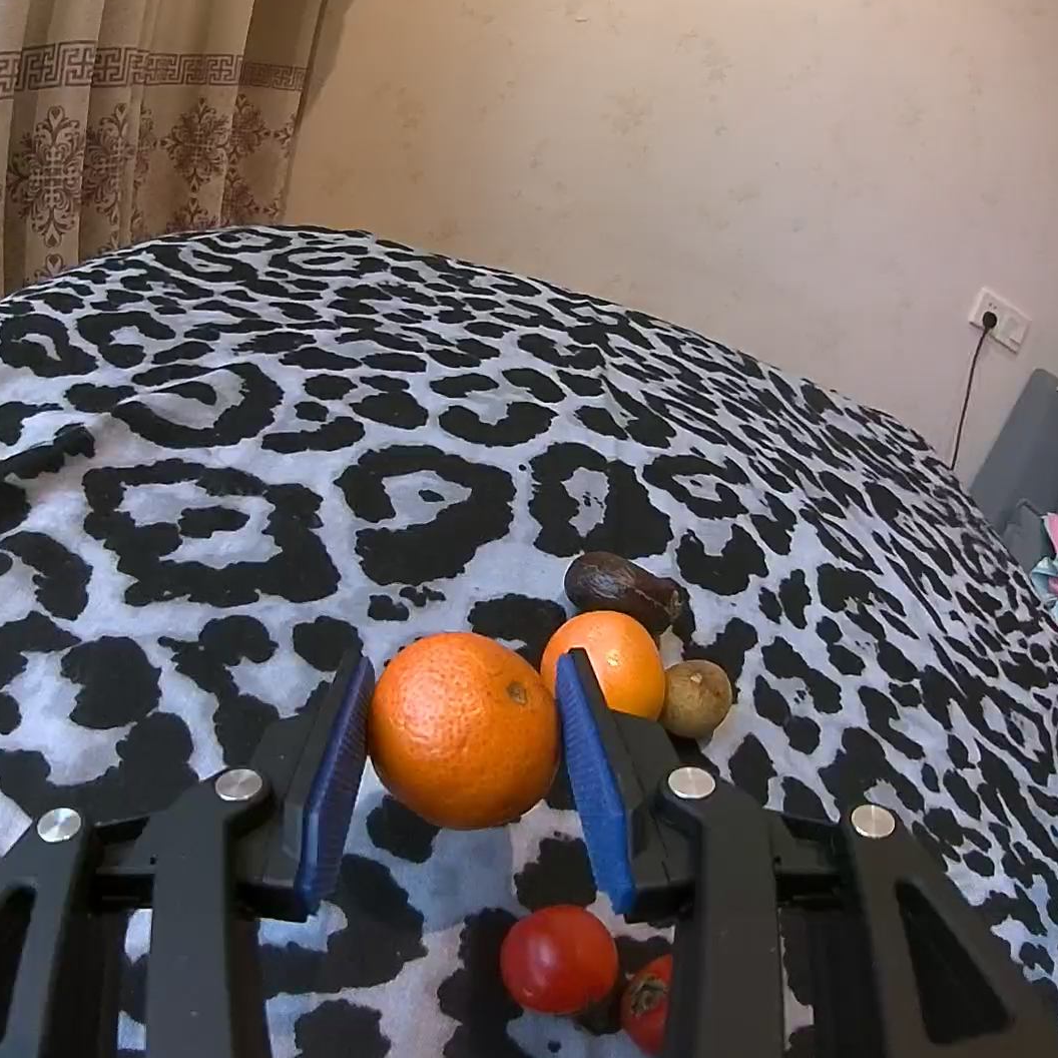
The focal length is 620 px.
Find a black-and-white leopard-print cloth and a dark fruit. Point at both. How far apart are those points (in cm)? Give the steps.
Black-and-white leopard-print cloth: at (89, 541), depth: about 18.2 cm
Dark fruit: at (601, 582), depth: about 19.7 cm
Difference in the image plane: about 17.3 cm
Depth difference = 19.7 - 18.2 = 1.5 cm
Distance = sqrt(difference in the image plane^2 + depth difference^2) = sqrt(17.3^2 + 1.5^2) = 17.4 cm
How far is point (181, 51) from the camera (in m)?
0.634
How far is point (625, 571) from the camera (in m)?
0.200
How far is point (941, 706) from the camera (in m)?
0.217
